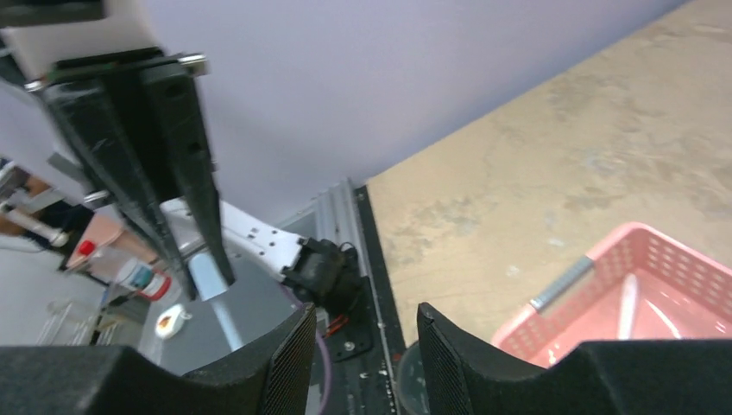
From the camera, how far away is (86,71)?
175 millimetres

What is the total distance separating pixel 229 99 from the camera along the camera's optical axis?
2.180 ft

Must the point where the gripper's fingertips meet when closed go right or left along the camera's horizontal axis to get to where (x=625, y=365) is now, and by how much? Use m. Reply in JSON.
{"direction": "right", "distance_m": 0.025}

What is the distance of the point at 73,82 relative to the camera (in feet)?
0.569

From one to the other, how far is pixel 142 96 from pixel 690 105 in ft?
2.212

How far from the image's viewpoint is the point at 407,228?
2.191 ft

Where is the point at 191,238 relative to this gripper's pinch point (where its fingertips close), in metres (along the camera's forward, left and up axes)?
(0.078, 0.106, 0.020)

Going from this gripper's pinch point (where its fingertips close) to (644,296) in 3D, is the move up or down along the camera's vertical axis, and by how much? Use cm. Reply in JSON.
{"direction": "down", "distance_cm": 6.0}

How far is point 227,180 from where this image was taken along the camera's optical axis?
78.0cm

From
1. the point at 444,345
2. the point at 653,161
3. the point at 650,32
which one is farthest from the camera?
the point at 650,32

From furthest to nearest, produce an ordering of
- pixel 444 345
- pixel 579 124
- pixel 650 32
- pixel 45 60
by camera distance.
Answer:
pixel 650 32 > pixel 579 124 > pixel 45 60 > pixel 444 345

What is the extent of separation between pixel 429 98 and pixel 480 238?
305mm

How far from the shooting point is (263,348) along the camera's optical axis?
0.090m

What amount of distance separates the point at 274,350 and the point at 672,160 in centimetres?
60.1

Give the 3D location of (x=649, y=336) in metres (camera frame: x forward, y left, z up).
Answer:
(0.396, -0.297, -0.133)

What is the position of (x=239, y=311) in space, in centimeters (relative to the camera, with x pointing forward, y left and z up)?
(75.3, 26.8, -20.0)

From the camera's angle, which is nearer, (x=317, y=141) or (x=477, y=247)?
(x=477, y=247)

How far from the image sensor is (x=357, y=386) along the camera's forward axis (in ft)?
1.744

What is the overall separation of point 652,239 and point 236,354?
443mm

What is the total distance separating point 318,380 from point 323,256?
0.638ft

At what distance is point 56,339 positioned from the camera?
2.119m

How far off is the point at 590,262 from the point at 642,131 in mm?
284

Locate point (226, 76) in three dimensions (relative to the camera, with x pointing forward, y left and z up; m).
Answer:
(0.635, 0.249, 0.231)

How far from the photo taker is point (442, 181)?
0.694m

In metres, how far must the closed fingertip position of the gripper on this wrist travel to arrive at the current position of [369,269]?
0.514

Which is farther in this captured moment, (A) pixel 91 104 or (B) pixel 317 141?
(B) pixel 317 141

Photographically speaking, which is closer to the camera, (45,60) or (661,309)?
(45,60)
